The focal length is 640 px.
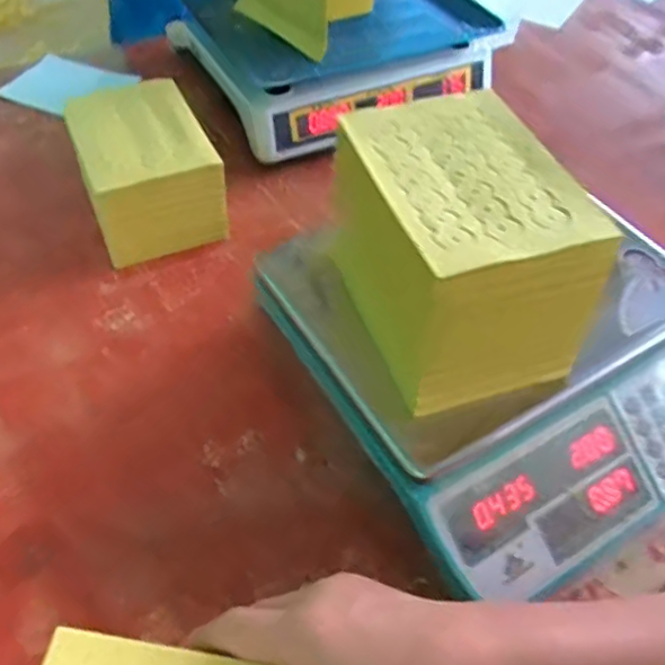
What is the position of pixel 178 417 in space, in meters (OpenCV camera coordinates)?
(-0.125, 0.069, 0.524)

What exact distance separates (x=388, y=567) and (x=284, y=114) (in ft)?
1.531

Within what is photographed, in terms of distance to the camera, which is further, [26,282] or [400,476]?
[26,282]

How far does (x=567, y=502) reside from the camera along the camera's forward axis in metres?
0.436

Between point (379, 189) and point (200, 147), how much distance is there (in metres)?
0.271

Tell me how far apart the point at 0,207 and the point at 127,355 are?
0.780 feet

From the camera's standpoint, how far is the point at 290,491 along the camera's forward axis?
497 mm

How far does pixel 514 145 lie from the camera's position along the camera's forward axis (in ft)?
1.352

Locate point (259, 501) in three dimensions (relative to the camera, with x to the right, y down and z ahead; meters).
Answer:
(-0.055, 0.128, 0.490)

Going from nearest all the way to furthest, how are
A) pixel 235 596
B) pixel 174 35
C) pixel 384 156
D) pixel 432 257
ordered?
pixel 432 257 → pixel 384 156 → pixel 235 596 → pixel 174 35

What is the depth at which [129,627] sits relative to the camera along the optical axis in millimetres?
431

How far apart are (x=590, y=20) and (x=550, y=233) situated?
32.59 inches

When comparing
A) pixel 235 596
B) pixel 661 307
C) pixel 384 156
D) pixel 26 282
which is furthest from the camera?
pixel 26 282

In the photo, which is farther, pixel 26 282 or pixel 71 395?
pixel 26 282

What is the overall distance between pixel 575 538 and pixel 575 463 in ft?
0.163

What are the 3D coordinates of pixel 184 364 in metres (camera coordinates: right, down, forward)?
(-0.129, 0.028, 0.559)

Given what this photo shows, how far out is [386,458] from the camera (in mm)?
416

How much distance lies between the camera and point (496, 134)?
16.50 inches

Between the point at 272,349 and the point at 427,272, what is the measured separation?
24.5cm

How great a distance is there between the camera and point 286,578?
1.484 feet

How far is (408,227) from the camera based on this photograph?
362mm

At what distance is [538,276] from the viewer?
0.367m

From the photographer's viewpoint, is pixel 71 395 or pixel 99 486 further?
pixel 71 395
